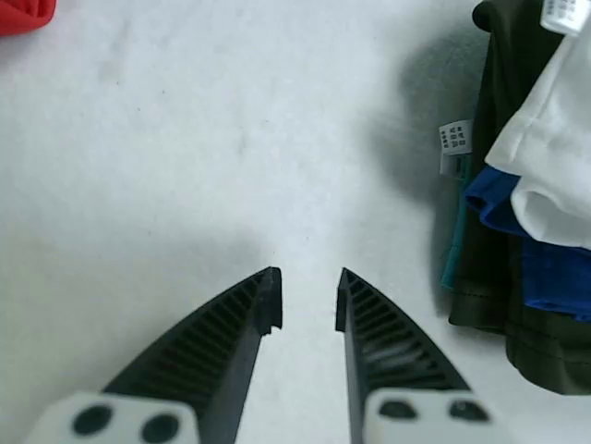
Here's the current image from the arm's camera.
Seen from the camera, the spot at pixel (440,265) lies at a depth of 176 millimeters.
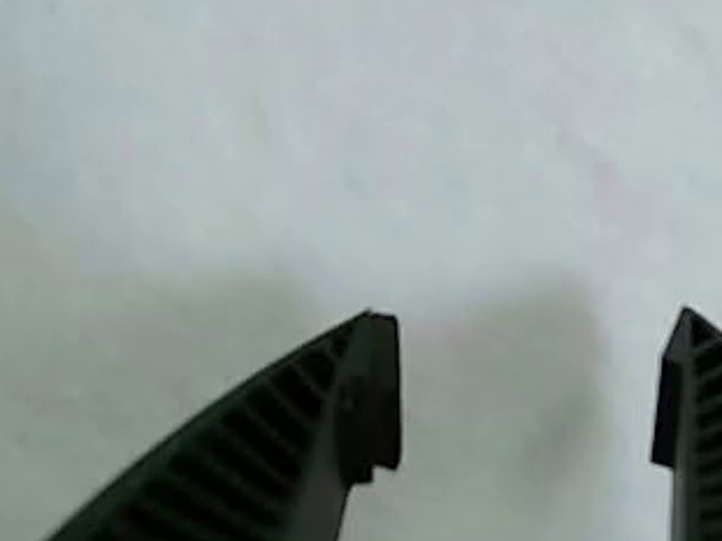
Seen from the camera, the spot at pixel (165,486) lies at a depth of 98 millimeters.
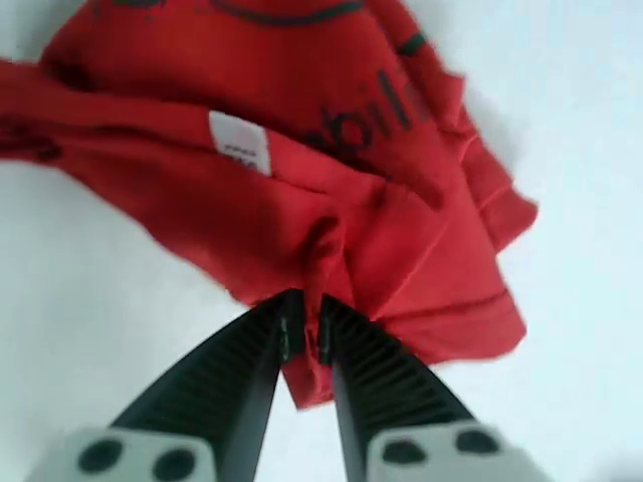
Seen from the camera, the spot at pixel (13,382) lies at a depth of 203 millimeters.
